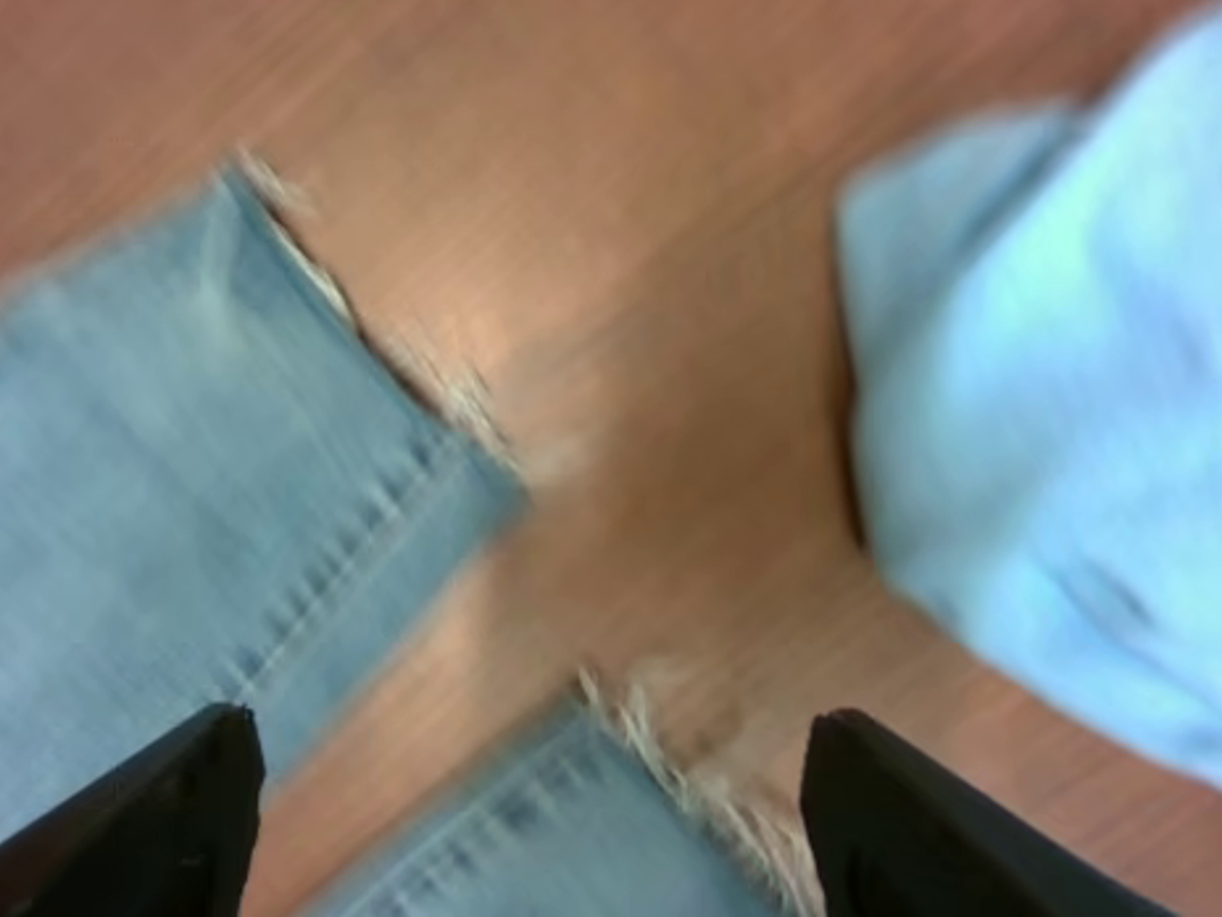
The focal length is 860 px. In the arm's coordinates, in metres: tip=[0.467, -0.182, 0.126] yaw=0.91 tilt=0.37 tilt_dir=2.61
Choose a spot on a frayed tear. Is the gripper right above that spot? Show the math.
Frayed tear: pixel (757, 828)
Going straight down, the gripper lands at: (557, 537)
Error right in the image ≈ 0.054 m
Error up in the image ≈ -0.078 m
Image right, in the arm's axes = (cos(yaw), sin(yaw)) = (cos(0.91), sin(0.91)) = (0.614, 0.790)
Image up, in the arm's axes = (-sin(yaw), cos(yaw)) = (-0.790, 0.614)
Move = error right * image right + error up * image up = 0.054 * (0.614, 0.790) + (-0.078) * (-0.790, 0.614) = (0.095, -0.005) m
Goal = tip + move = (0.467, -0.182) + (0.095, -0.005) = (0.562, -0.187) m
Length of the move = sqrt(0.095^2 + (-0.005)^2) = 0.095 m
Lined up (within 0.02 m)? 0.095 >= 0.02, so no
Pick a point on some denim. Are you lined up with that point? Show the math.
Denim: pixel (135, 523)
Going straight down, the gripper lands at: (557, 537)
Error right in the image ≈ -0.117 m
Error up in the image ≈ 0.001 m
Image right, in the arm's axes = (cos(yaw), sin(yaw)) = (cos(0.91), sin(0.91)) = (0.614, 0.790)
Image up, in the arm's axes = (-sin(yaw), cos(yaw)) = (-0.790, 0.614)
Move = error right * image right + error up * image up = -0.117 * (0.614, 0.790) + 0.001 * (-0.790, 0.614) = (-0.073, -0.092) m
Goal = tip + move = (0.467, -0.182) + (-0.073, -0.092) = (0.394, -0.274) m
Length of the move = sqrt((-0.073)^2 + (-0.092)^2) = 0.117 m
Lined up (within 0.02 m)? 0.117 >= 0.02, so no
